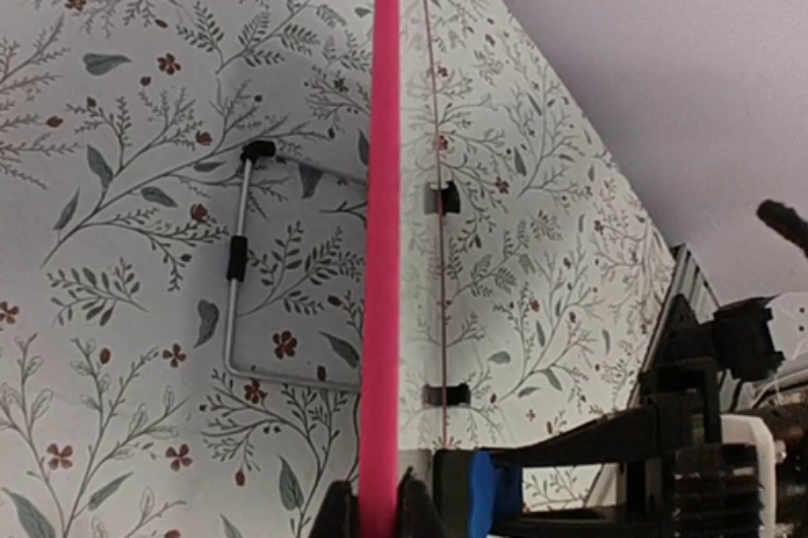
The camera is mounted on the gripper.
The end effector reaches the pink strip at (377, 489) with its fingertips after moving 0.0 inches to the right, 0.5 inches up and 0.3 inches back.
